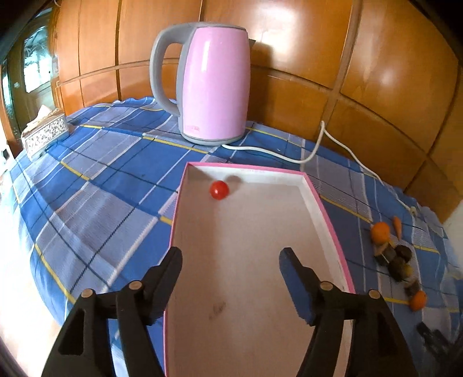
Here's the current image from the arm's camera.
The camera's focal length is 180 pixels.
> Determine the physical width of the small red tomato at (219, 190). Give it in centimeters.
Approximately 3 cm.
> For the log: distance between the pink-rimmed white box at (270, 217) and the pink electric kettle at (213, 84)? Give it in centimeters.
Approximately 24 cm.
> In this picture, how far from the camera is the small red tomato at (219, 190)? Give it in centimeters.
Approximately 23 cm.
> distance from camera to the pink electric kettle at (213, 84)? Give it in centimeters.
Approximately 25 cm.
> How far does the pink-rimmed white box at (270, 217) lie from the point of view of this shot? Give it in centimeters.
Approximately 23 cm.
